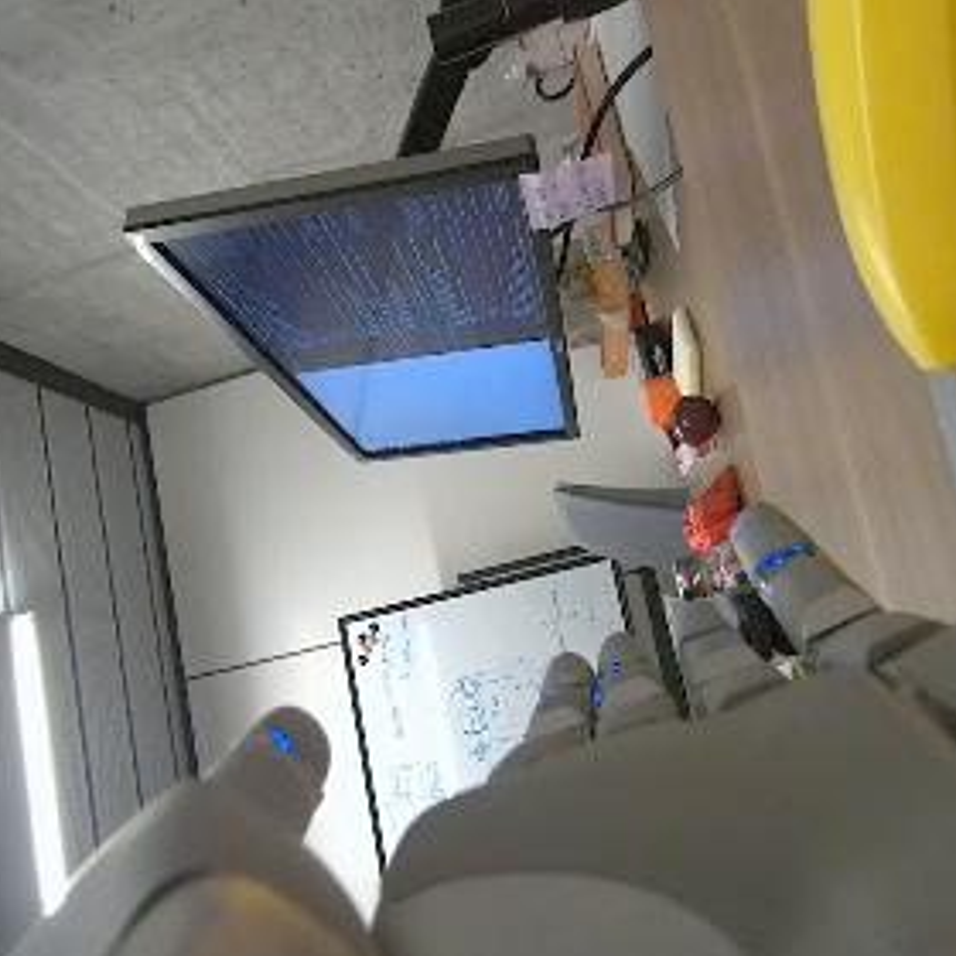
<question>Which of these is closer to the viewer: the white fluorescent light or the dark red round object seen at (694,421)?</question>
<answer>dark red round object</answer>
